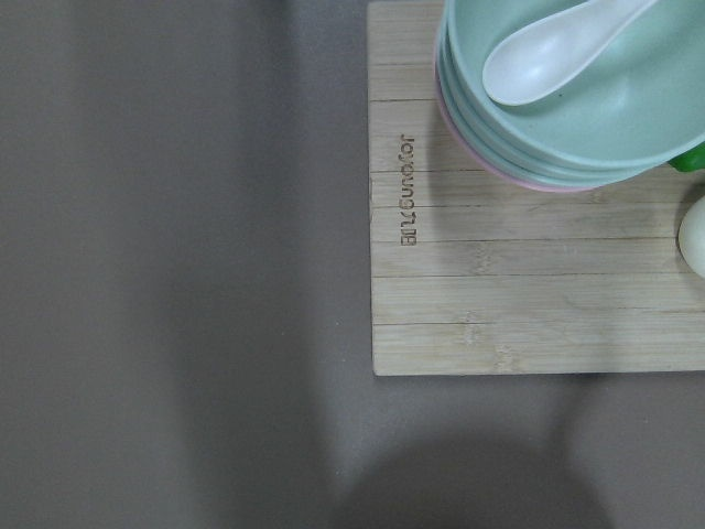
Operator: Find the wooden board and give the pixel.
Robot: [496, 277]
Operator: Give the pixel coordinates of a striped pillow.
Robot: no striped pillow in view
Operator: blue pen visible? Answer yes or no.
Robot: no
